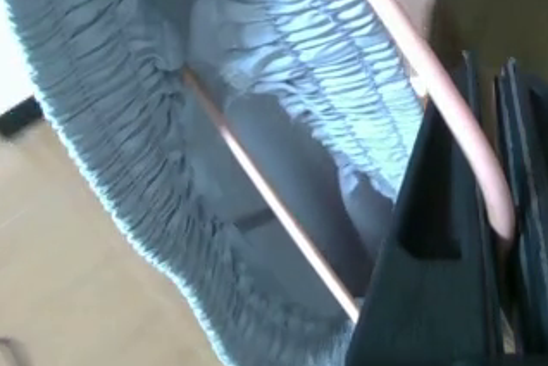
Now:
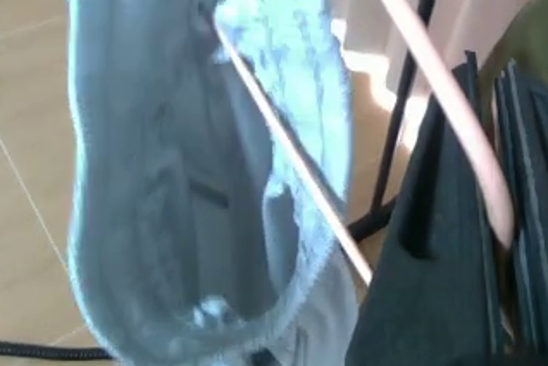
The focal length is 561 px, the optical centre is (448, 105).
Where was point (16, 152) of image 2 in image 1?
[131, 260]
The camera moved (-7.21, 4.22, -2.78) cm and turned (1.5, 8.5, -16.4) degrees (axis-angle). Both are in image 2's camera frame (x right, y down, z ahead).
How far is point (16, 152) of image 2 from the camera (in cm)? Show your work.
Match in image 1: (131, 260)
Lens distortion: too large to triangulate
Estimated depth ≈ 121.4 cm
